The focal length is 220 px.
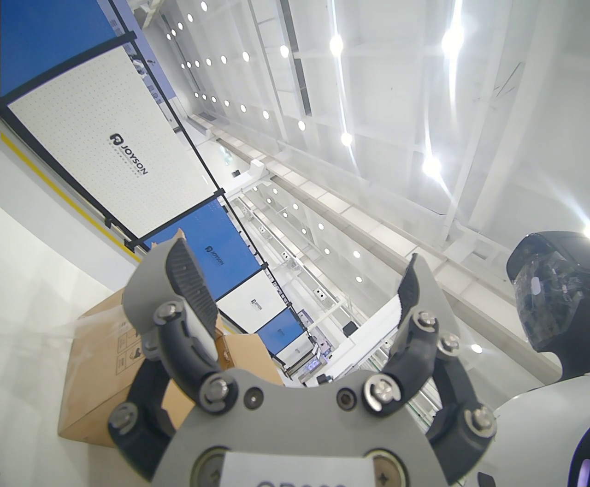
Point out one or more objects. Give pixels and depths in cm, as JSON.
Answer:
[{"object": "box", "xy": [101, 368], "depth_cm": 31.1}]

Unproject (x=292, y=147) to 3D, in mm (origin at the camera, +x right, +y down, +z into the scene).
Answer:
(-349, -3947, 8981)

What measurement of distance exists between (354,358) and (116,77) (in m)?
7.937

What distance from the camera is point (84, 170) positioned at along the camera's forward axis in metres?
1.794

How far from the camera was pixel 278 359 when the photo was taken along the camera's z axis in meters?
5.821

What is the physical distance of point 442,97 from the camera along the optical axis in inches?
172.94

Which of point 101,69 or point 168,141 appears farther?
point 168,141

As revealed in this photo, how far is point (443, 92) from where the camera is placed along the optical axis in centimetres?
431.4

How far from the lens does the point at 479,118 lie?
400.0 cm

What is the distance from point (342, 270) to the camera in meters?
9.443

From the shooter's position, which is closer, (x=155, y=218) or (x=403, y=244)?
(x=155, y=218)

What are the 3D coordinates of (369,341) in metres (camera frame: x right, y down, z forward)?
(2.242, 3.198, 7.115)

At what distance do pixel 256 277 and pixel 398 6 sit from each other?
18.961 ft

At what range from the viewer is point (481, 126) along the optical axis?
4.052m

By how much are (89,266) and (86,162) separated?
93.1 centimetres

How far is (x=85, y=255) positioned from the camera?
1572 millimetres

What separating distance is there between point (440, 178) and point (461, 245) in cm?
214.2

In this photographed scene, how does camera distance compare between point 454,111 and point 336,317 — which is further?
point 336,317
